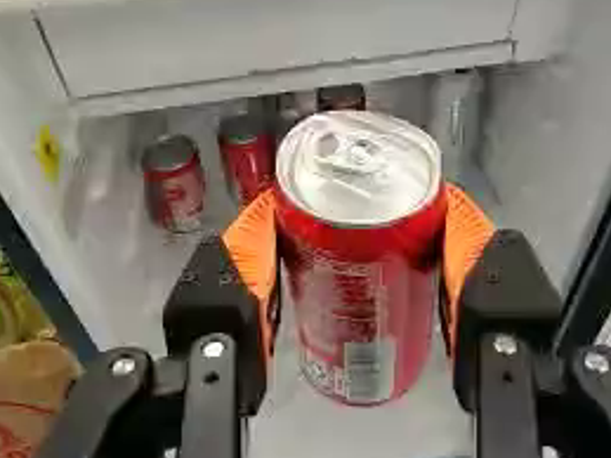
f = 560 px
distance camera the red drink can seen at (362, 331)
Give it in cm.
Approximately 20.2 cm
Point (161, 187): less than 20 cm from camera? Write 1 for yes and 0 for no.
0
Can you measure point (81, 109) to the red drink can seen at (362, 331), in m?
Approximately 0.302 m
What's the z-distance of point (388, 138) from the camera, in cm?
Approximately 18.3 cm
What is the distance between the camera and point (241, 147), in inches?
Approximately 23.4 in
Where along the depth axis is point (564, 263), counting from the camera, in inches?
Approximately 20.5 in
